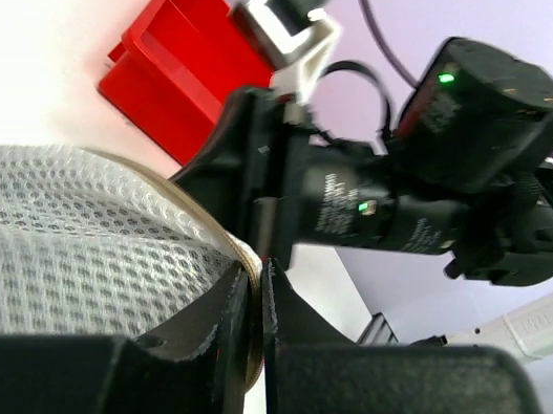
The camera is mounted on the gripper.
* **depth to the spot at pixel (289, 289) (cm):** 10.9
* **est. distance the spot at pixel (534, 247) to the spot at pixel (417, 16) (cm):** 66.2
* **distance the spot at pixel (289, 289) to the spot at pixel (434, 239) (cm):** 14.8
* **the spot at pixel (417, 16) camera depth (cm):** 76.1
